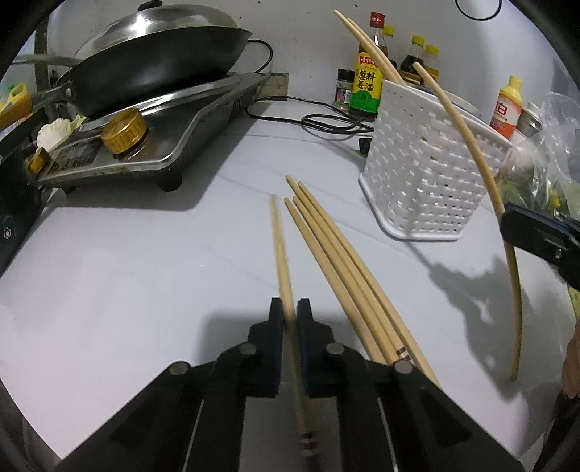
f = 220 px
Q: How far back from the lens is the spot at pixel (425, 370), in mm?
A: 99 mm.
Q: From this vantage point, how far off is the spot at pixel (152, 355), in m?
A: 0.105 m.
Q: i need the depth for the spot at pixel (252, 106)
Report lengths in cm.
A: 42.1 cm.
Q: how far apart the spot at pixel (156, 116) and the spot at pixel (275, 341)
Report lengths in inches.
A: 8.8 in.
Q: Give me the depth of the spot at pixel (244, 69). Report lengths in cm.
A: 41.7 cm.
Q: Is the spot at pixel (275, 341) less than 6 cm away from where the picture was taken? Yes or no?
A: No.
